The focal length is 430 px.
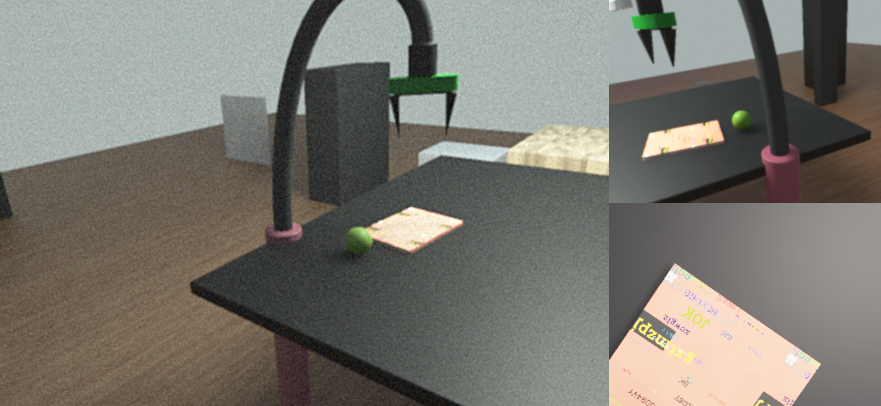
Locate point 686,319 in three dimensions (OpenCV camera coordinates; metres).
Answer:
(-0.049, 0.013, 0.364)

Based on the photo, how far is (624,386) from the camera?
1.162 feet

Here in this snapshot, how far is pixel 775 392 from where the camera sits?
14.58 inches

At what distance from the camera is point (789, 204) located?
1.274 ft

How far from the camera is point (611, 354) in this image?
36.3 cm

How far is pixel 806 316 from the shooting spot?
1.266 feet

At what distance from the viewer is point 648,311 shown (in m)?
0.36

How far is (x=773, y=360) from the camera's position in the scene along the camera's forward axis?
37.1 centimetres

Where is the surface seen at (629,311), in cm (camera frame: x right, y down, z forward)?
(-10.0, 0.6, 36.7)

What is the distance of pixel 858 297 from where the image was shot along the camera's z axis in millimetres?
393

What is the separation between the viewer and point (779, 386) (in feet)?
1.22
